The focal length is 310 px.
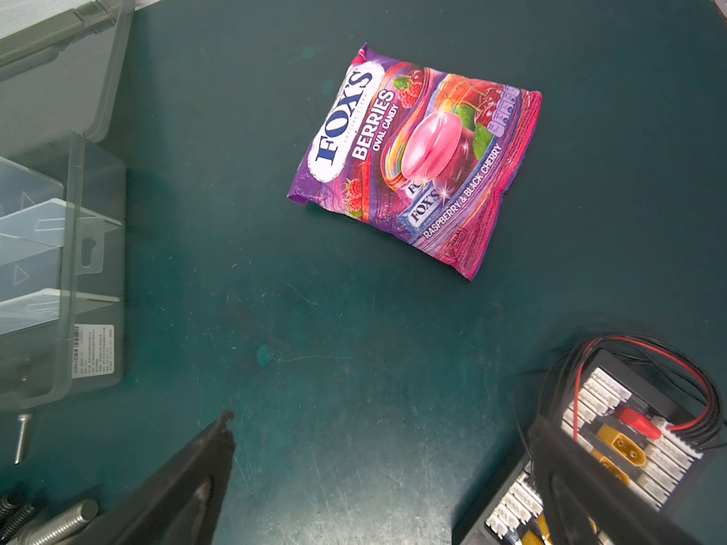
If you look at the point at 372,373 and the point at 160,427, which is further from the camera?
the point at 160,427

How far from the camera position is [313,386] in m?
0.223

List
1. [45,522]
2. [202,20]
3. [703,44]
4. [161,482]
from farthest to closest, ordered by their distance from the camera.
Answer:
[202,20] → [45,522] → [703,44] → [161,482]

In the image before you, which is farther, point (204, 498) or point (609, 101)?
point (609, 101)

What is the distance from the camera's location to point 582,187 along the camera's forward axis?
0.205m

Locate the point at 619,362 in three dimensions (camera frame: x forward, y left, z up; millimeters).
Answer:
(165, -145, -48)

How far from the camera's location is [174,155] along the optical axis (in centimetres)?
29.6

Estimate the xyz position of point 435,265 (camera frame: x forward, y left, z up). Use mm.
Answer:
(219, -53, 5)

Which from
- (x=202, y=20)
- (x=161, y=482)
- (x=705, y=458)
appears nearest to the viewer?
(x=161, y=482)

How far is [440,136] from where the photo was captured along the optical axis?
0.202 m

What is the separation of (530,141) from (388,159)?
0.109 meters

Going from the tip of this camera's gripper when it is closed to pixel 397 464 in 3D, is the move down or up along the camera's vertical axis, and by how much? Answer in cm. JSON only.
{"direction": "down", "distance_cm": 6.8}

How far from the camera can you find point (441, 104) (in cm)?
20.7

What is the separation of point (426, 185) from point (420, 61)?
0.413ft

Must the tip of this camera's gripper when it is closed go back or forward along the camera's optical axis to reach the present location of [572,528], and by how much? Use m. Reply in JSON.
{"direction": "back", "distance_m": 0.018}

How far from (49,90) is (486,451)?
53.6cm

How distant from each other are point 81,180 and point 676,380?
16.91 inches

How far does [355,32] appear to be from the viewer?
0.277 m

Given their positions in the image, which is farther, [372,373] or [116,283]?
[116,283]

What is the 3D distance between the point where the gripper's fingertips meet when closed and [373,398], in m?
0.120

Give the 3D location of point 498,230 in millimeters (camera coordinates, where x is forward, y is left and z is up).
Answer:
(213, -97, 28)

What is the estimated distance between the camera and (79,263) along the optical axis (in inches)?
9.24

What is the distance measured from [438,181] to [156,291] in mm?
245

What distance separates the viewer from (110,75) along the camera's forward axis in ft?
0.983

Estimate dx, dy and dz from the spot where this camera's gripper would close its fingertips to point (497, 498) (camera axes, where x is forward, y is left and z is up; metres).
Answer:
(0.074, -0.070, -0.070)

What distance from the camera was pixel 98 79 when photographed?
1.115 ft

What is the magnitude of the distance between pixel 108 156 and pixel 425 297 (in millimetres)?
301
